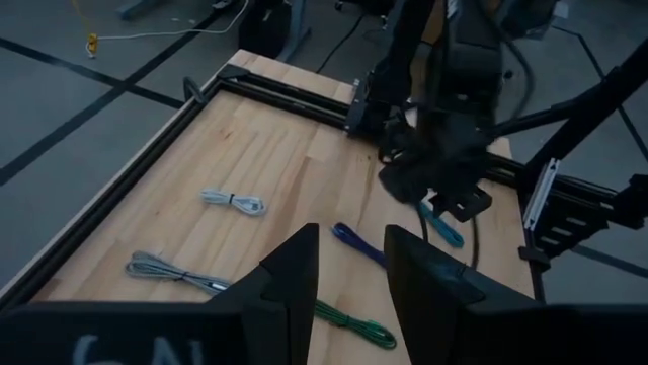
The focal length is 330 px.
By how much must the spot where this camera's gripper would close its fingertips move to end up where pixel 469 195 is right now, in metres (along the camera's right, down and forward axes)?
(0.177, -0.007, 0.317)

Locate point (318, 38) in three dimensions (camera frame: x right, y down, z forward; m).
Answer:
(-0.067, -1.241, 2.749)

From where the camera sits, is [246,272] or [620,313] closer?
[620,313]

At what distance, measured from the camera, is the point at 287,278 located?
0.224 feet

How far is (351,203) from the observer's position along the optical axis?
62.9cm

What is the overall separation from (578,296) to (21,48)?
3.478 metres

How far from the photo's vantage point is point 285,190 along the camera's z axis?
617mm

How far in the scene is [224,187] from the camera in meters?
0.594

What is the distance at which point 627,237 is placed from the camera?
2036 mm

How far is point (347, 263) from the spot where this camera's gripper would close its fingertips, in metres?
0.452

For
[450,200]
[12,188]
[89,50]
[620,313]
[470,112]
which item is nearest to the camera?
[620,313]

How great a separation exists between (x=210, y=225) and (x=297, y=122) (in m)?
0.319

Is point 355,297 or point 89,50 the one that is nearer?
point 355,297

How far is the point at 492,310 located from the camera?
5.6 centimetres

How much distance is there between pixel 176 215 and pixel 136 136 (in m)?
1.434

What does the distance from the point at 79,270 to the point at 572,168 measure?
280.3cm

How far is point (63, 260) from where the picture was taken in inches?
17.96

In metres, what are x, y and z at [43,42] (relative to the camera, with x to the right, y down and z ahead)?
(-1.799, -0.911, 2.061)

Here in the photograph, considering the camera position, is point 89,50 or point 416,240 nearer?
point 416,240

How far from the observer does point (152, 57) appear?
85.65 inches

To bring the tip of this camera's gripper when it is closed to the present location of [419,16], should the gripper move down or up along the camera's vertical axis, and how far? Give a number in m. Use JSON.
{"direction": "up", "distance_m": 0.299}

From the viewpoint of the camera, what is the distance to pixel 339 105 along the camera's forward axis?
78.6 cm

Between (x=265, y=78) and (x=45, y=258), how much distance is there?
561 mm

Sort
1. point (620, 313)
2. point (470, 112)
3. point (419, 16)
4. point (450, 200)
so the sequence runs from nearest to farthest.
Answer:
1. point (620, 313)
2. point (470, 112)
3. point (450, 200)
4. point (419, 16)

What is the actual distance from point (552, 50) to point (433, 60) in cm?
421.4

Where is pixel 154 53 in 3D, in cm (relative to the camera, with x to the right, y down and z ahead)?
(-117.1, -90.1, 221.3)

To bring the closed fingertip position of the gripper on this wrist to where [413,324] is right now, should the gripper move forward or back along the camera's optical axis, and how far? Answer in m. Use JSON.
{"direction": "back", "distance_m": 0.028}
